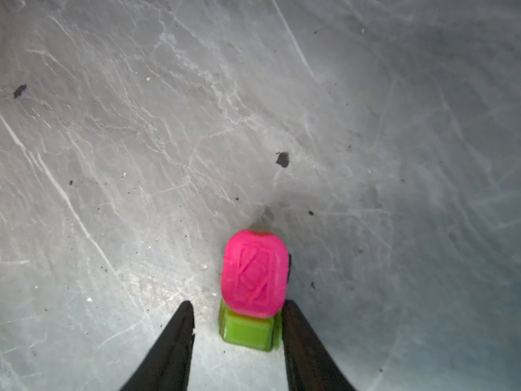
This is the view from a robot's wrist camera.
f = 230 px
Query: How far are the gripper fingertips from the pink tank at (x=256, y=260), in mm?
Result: I estimate 27 millimetres.
